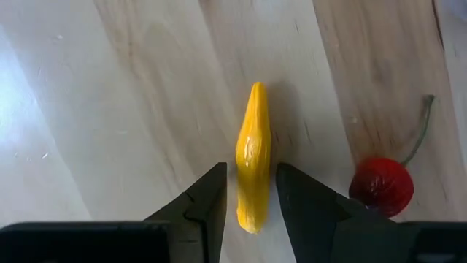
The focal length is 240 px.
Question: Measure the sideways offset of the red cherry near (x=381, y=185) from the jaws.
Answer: right: 4.8 cm

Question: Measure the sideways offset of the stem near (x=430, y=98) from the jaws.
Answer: right: 7.0 cm

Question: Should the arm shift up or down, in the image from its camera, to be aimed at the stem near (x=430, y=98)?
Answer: up

